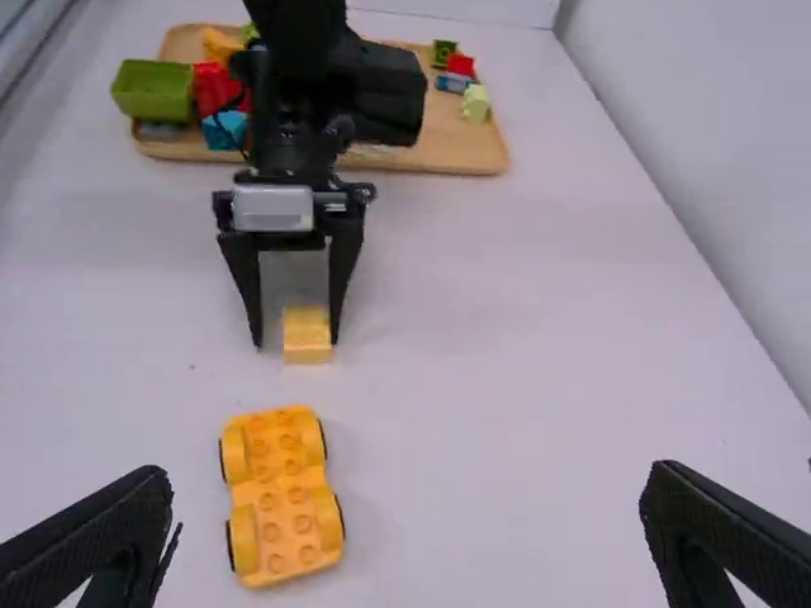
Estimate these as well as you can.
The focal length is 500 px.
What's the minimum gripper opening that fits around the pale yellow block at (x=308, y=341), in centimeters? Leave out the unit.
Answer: 3.1
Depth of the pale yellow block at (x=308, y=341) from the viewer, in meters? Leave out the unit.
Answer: 0.343
